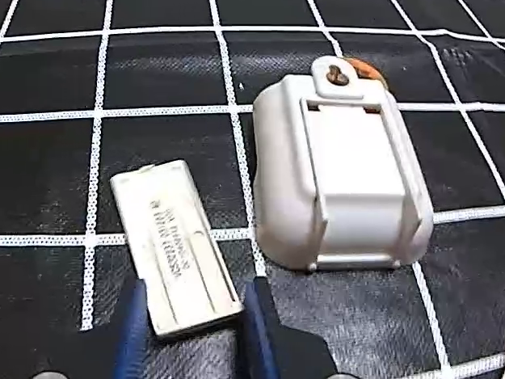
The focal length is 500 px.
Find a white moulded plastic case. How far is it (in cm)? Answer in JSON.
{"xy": [340, 191], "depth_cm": 12.9}
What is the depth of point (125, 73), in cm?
18.7
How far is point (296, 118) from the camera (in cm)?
14.5
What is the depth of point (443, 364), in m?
0.116
